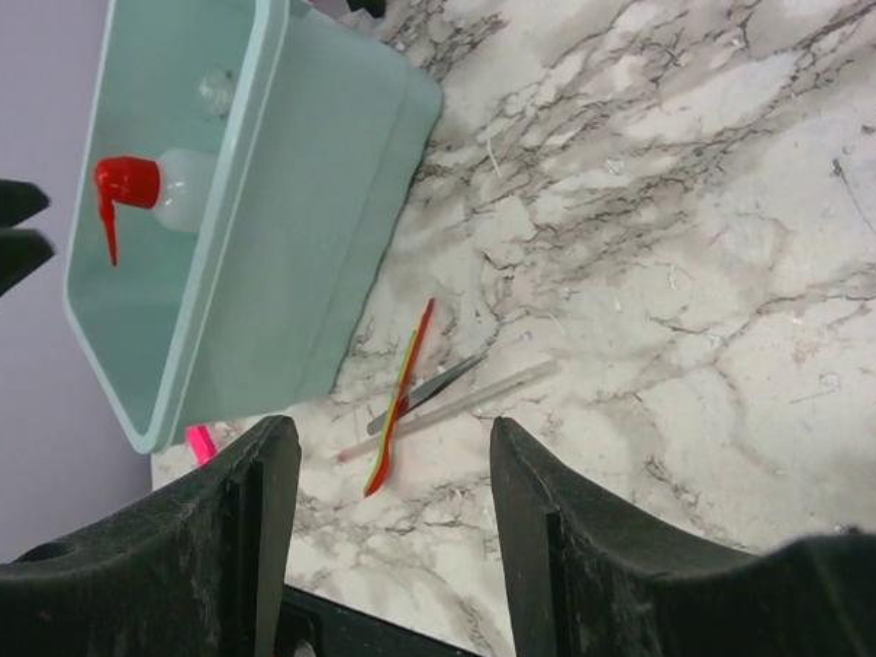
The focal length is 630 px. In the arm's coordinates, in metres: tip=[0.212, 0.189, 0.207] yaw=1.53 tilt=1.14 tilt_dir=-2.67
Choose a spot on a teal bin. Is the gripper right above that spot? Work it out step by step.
Teal bin: at (219, 315)
Where the gripper would land: (718, 403)
Offset right in the image ≈ -0.217 m
Offset up in the image ≈ 0.049 m
Image right, in the arm's axes = (cos(yaw), sin(yaw)) = (cos(1.53), sin(1.53)) = (0.041, 0.999)
Image up, in the arm's axes = (-sin(yaw), cos(yaw)) = (-0.999, 0.041)
Move = offset right × image right + offset up × image up = -0.217 × (0.041, 0.999) + 0.049 × (-0.999, 0.041) = (-0.058, -0.215) m
Goal = tip + move = (0.212, 0.189) + (-0.058, -0.215) = (0.154, -0.026) m
Distance to move = √((-0.058)² + (-0.215)²) = 0.223 m
Lined up (within 0.02 m)? 0.223 ≥ 0.02, so no
